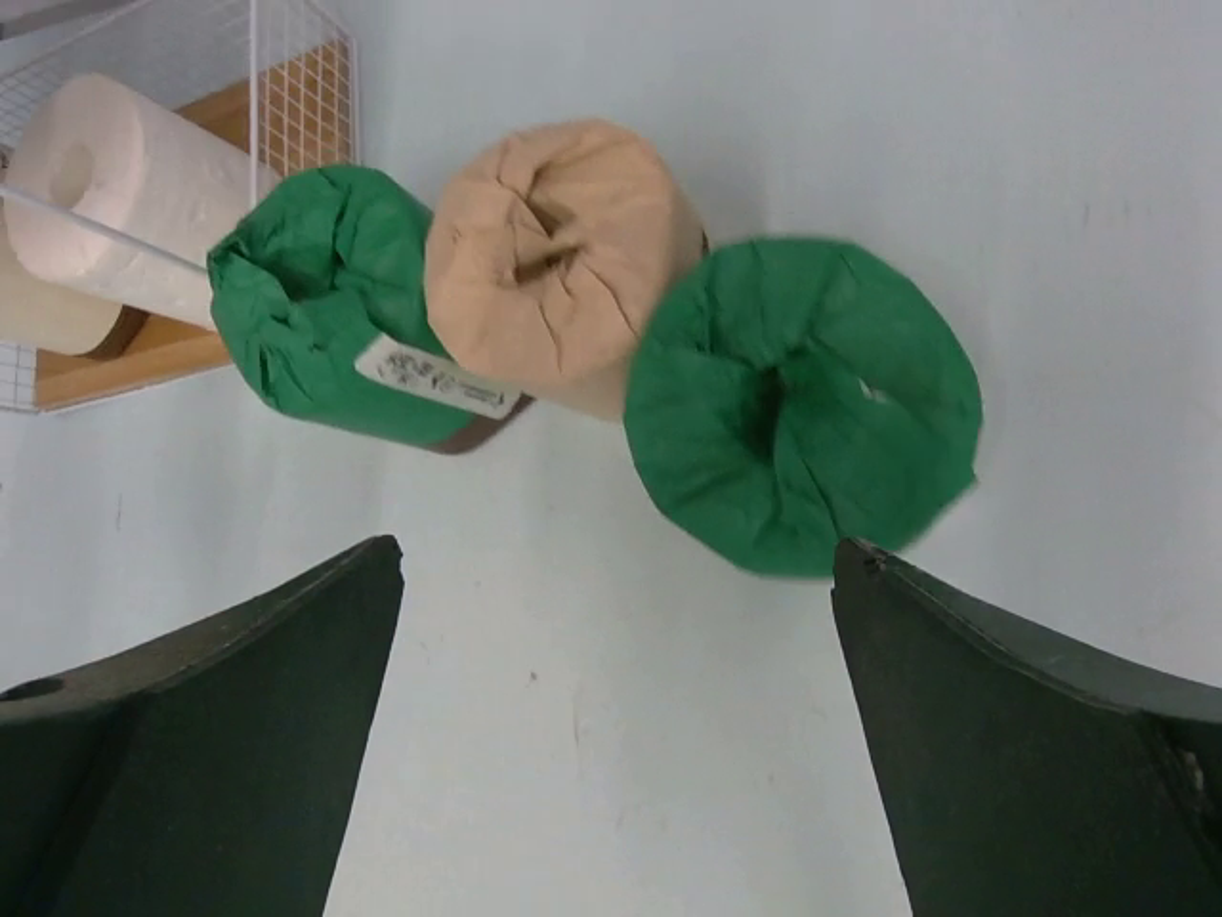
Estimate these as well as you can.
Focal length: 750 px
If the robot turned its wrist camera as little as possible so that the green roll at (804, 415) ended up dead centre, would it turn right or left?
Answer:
right
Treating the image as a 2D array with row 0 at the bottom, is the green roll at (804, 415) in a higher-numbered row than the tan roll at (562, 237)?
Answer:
no
